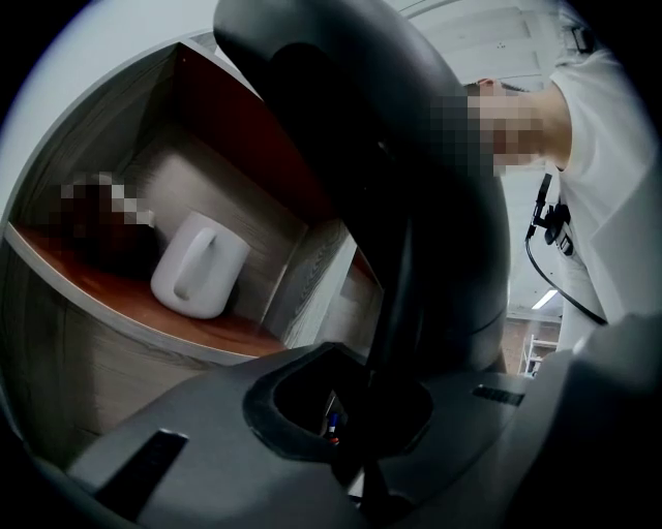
| the white mug seen at (198, 263) depth | 4.6 in |
| camera-to-spot at (316, 226) distance | 11.1 in |
| distance to the spot at (293, 244) minus distance to the spot at (337, 280) | 4.3 in |
